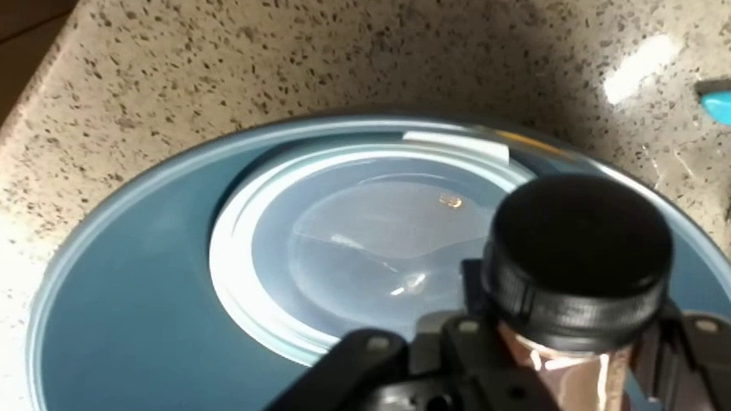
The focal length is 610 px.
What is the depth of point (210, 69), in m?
0.293
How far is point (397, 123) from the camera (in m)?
0.177
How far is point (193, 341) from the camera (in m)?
0.299
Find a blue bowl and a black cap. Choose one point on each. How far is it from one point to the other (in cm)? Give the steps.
Blue bowl: at (152, 378), depth: about 27.8 cm
Black cap: at (577, 253), depth: about 13.2 cm
Offset across the image: about 17.3 cm
Depth offset = 27.8 - 13.2 = 14.6 cm
Total distance = sqrt(offset across the image^2 + depth offset^2) = sqrt(17.3^2 + 14.6^2) = 22.6 cm
